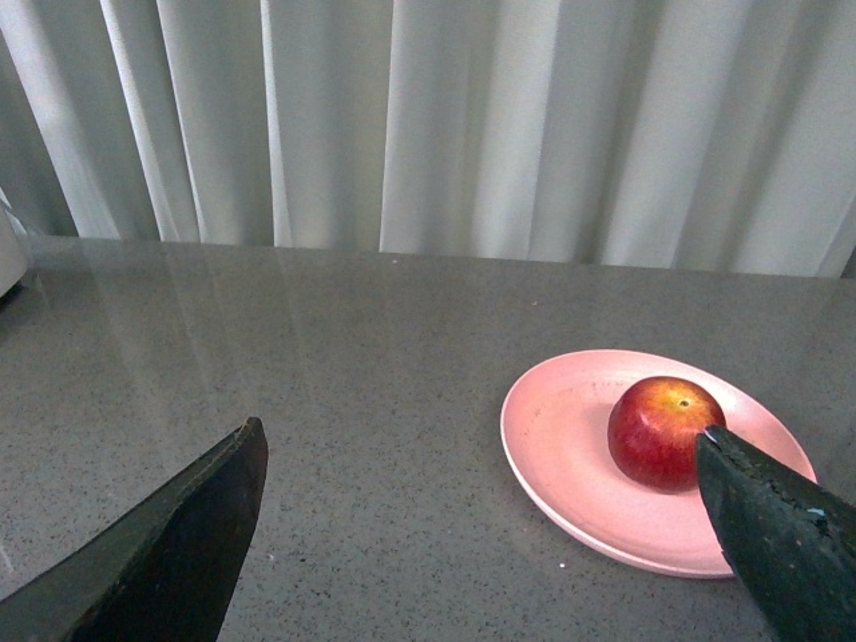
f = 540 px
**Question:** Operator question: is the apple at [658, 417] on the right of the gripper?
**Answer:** Yes.

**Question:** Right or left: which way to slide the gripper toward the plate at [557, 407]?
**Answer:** right

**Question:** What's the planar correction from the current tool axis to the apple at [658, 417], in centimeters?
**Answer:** right by 14.9, then down by 16.4

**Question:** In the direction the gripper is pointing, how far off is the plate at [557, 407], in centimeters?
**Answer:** 28.7

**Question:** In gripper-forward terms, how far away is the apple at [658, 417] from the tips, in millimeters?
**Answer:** 205

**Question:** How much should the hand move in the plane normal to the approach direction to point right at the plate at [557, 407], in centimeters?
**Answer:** right by 10.3, then down by 21.9

